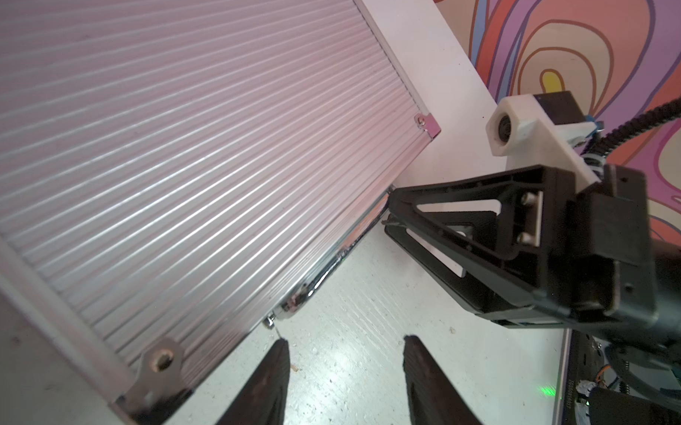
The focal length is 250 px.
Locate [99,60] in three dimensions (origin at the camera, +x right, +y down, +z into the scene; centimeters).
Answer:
(-8.4, -5.0, 8.8)

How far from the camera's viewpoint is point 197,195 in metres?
0.095

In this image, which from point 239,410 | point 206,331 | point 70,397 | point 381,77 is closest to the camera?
point 239,410

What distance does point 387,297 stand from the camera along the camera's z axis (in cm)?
20.2

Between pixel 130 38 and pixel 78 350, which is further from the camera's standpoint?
pixel 130 38

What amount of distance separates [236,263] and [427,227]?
10.3 cm

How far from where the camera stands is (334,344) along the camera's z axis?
0.171 metres

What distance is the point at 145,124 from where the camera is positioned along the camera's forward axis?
0.091 metres

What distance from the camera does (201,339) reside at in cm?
8.5

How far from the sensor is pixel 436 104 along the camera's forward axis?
29.6cm

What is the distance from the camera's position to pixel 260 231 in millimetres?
103

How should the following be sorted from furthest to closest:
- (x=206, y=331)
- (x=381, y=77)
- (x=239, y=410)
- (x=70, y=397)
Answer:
1. (x=381, y=77)
2. (x=70, y=397)
3. (x=206, y=331)
4. (x=239, y=410)

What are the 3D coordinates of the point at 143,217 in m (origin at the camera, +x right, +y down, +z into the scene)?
(-0.067, 0.002, 0.085)

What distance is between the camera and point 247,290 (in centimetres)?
9.6

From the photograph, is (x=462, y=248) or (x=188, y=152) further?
(x=462, y=248)

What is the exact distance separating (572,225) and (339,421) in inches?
6.73

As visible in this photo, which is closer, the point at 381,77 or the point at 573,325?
the point at 573,325

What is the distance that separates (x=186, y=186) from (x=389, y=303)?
16.5 cm

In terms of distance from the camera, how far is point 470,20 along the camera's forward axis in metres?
0.392

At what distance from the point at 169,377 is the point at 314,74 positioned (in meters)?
0.137

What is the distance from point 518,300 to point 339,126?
0.410 feet

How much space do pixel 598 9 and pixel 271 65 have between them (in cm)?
43.8

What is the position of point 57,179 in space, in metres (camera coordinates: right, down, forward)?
(-0.086, -0.009, 0.076)
